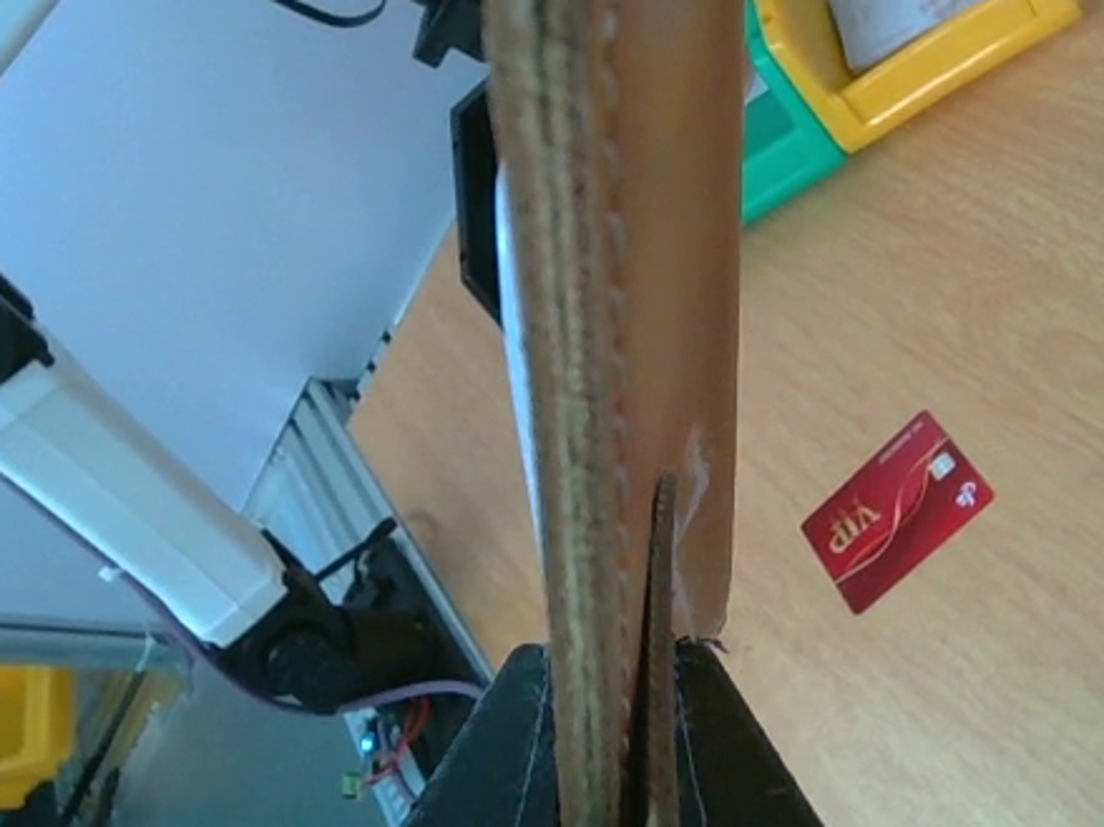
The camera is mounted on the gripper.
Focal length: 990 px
Which way does the red credit card seen at 896,509 need to move, left or right, to be horizontally centred in the photo?
1: right
2: left
2: left
The gripper's maximum opening is 0.03 meters. Is the red credit card seen at 896,509 too wide to go between the fingers?
1: No
2: Yes
2: Yes
